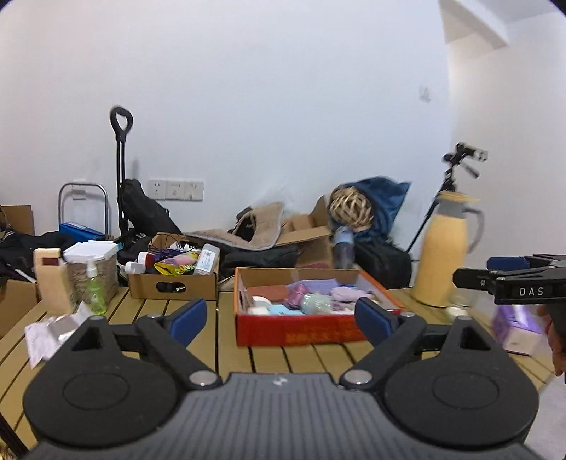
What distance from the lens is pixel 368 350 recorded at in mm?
454

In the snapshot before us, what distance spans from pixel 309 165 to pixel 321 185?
0.113 m

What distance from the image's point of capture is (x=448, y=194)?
1.969 feet

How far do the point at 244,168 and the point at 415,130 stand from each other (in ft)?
3.203

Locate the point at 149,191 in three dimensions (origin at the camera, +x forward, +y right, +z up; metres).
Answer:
(1.073, -0.597, 0.200)

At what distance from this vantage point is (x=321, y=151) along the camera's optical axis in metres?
1.192

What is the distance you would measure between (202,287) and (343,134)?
3.247ft

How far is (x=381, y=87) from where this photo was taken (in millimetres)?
1168

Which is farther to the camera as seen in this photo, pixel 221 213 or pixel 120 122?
pixel 221 213

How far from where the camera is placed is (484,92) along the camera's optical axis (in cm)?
143.8

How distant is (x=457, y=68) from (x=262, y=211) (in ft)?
8.064

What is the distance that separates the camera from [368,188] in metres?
1.120

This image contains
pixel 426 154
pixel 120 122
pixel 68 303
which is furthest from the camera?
pixel 426 154

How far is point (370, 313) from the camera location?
0.402 ft

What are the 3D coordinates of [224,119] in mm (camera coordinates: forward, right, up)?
(1068, -251, 518)

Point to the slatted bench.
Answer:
(226,350)

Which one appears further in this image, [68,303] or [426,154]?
[426,154]

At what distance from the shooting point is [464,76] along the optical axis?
1673 mm
